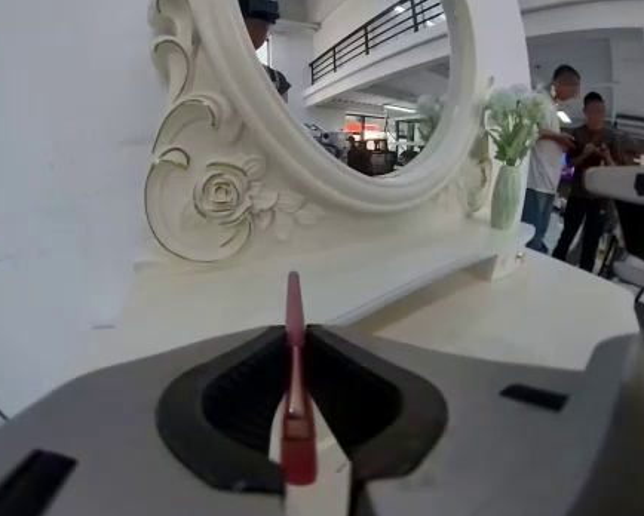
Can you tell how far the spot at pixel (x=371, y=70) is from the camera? 349.2 cm
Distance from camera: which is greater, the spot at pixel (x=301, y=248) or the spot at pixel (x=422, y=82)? The spot at pixel (x=422, y=82)
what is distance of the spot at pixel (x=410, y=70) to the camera 296.8 cm
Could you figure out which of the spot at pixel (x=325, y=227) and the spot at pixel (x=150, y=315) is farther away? The spot at pixel (x=325, y=227)
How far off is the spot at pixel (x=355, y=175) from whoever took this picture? 27.7 cm
